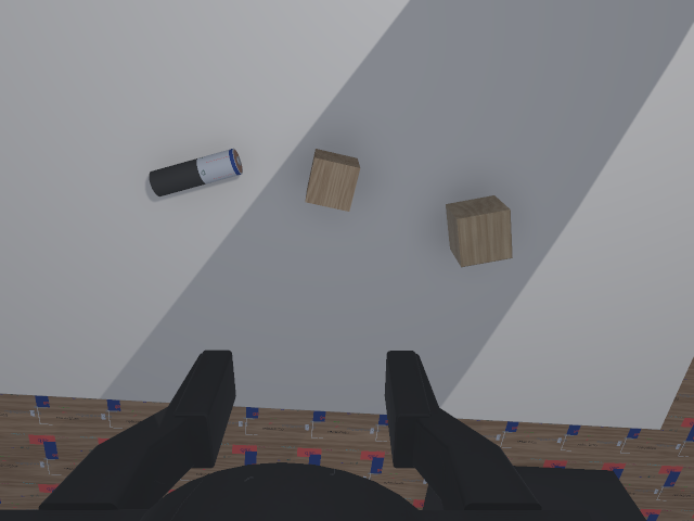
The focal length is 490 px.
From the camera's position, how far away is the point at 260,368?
485 mm

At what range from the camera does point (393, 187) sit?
417mm

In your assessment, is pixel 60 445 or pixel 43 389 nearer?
pixel 43 389

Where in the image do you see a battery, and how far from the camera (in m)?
[195,173], 0.384 m

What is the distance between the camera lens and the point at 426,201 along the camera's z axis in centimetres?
42.3

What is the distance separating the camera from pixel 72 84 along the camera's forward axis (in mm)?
374

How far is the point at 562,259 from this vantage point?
45.1 cm

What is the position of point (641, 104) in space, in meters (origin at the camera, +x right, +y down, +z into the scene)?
(0.237, -0.126, 0.398)

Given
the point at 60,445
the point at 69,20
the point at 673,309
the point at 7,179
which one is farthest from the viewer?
the point at 60,445

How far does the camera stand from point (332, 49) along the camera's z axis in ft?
1.220

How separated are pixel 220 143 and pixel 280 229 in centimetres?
8.6

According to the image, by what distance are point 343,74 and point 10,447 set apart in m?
1.640

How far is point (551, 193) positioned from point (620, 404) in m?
0.258

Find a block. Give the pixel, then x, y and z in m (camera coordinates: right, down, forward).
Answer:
[479, 230], at (0.105, -0.024, 0.390)

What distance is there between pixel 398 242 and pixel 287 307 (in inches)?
4.69

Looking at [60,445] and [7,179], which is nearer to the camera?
[7,179]

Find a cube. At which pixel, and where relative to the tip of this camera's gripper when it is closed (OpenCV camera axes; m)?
(332, 180), offset (0.001, -0.098, 0.217)

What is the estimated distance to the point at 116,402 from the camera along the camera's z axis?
1.422m

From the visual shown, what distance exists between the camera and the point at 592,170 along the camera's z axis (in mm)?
418

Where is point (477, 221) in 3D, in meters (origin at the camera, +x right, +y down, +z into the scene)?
(0.103, -0.030, 0.387)
